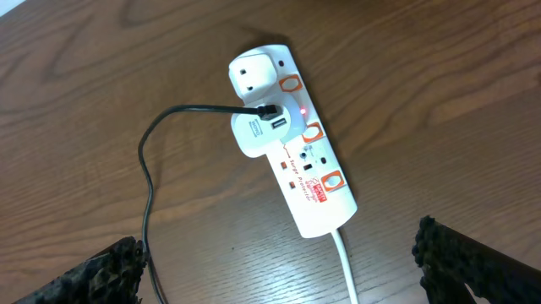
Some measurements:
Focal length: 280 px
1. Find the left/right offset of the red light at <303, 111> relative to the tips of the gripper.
Just about 34 mm to the right.
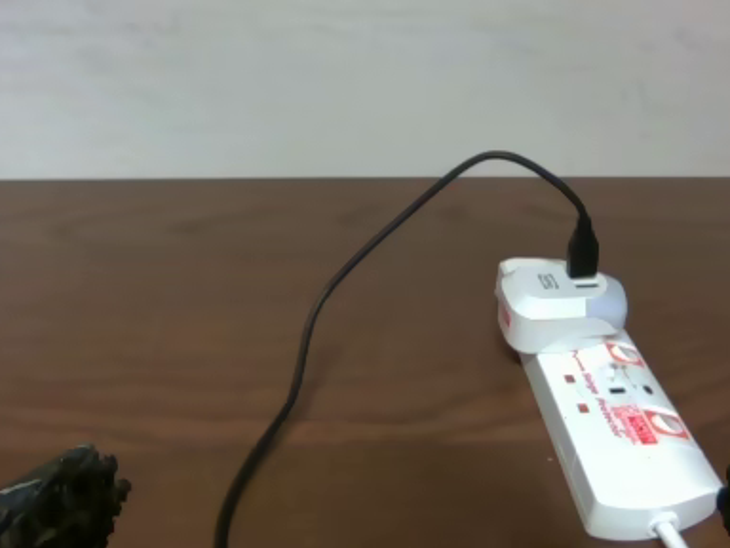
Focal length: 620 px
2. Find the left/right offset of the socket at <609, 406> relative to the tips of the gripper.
Just about 102 mm to the right.
